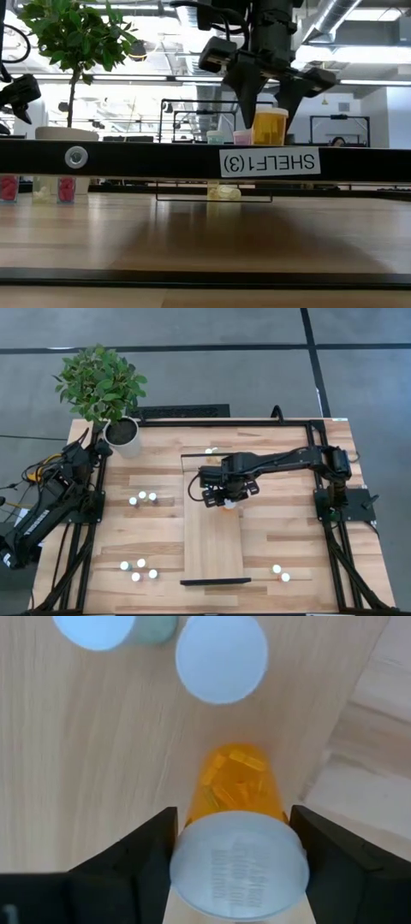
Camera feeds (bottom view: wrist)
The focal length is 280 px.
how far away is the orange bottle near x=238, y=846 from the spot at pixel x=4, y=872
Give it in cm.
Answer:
22.1 centimeters
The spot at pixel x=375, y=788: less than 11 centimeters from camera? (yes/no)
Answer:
no
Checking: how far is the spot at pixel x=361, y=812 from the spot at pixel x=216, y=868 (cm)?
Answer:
17.1 centimeters
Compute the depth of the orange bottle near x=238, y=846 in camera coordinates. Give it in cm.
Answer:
7.9 centimeters
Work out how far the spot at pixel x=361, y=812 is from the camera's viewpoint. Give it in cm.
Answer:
20.9 centimeters
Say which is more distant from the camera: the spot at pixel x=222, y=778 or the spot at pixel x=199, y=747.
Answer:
the spot at pixel x=199, y=747
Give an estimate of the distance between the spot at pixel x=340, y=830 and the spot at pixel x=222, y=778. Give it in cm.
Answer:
4.7 centimeters
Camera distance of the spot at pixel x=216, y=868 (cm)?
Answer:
8.1 centimeters
